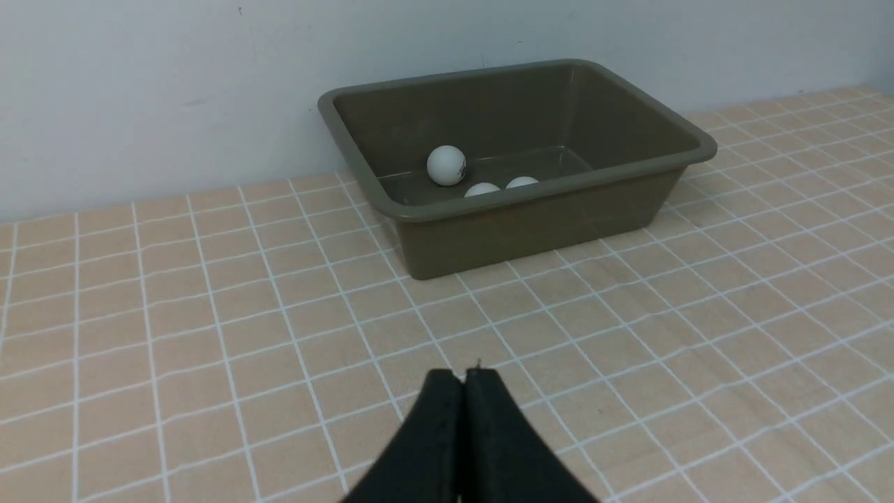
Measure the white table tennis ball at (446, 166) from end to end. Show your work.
True size ~ 3.9 cm
Edges: (446, 145), (446, 185)
Size in the image = 185 - 145 = 40 px
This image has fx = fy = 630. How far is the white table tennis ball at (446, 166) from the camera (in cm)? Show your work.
Distance from the camera = focal length * true size / size in the image = 630 * 3.9 / 40 = 61.4 cm
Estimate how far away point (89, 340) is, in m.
0.46
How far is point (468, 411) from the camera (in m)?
0.10
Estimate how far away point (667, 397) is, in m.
0.44
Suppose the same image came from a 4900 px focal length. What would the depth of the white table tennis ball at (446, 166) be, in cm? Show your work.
Distance from the camera = focal length * true size / size in the image = 4900 * 3.9 / 40 = 477.8 cm
